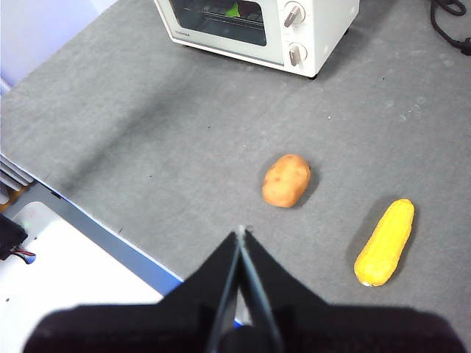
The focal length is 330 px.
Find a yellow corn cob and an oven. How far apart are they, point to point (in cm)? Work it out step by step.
Yellow corn cob: pixel (384, 241), depth ~ 41.9 cm
Oven: pixel (324, 22), depth ~ 56.6 cm
Offset across the image ~ 34.6 cm
Depth offset = 56.6 - 41.9 = 14.7 cm
Total distance = sqrt(offset across the image**2 + depth offset**2) = sqrt(34.6**2 + 14.7**2) = 37.6 cm
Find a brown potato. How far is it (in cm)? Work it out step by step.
Location: (286, 180)
Edge pixels: (271, 204), (301, 157)
Size in the image = sqrt((301 - 271)**2 + (204 - 157)**2) = 56 px
Physical size ~ 8.7 cm
Distance = focal length * physical size / size in the image = 330 * 8.7 / 56 = 51.3 cm
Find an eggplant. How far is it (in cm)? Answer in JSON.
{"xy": [233, 11], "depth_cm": 60.0}
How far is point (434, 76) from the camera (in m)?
0.596
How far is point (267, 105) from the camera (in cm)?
63.9
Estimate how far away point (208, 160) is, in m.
0.596
